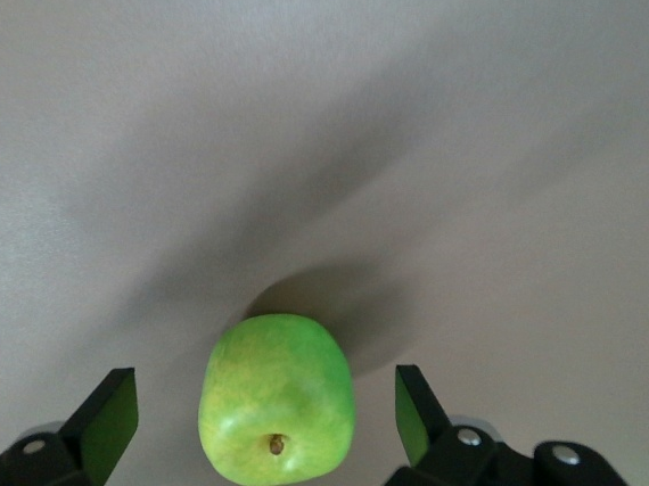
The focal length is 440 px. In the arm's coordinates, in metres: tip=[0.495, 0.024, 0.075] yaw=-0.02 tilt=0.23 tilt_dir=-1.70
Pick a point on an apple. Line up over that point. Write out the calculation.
Apple: pixel (277, 400)
Where the gripper would land: (276, 275)
Offset right in the picture: about 0.002 m
Offset up in the picture: about -0.033 m
Picture right, in the arm's axes = (cos(yaw), sin(yaw)) = (cos(-0.02), sin(-0.02)) = (1.000, -0.020)
Picture up, in the arm's axes = (-sin(yaw), cos(yaw)) = (0.020, 1.000)
Move = offset right * picture right + offset up * picture up = 0.002 * (1.000, -0.020) + (-0.033) * (0.020, 1.000) = (0.001, -0.033) m
New position = tip + move = (0.495, 0.024) + (0.001, -0.033) = (0.496, -0.009) m
Length of the move = sqrt(0.001^2 + (-0.033)^2) = 0.033 m
Lined up before the move (within 0.02 m)? 0.033 >= 0.02, so no
